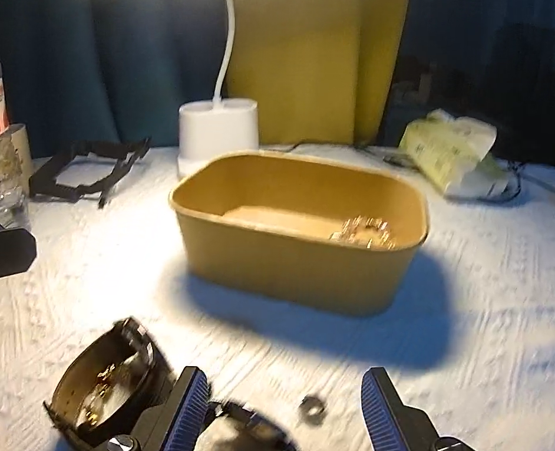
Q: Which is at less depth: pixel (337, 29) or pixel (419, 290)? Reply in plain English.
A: Looks like pixel (419, 290).
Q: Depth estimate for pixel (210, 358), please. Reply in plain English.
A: 184 millimetres, roughly.
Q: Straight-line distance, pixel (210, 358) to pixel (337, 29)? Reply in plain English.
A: That's roughly 388 millimetres.
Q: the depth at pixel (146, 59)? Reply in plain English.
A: Maybe 414 millimetres.
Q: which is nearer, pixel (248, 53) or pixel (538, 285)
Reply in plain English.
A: That's pixel (538, 285).
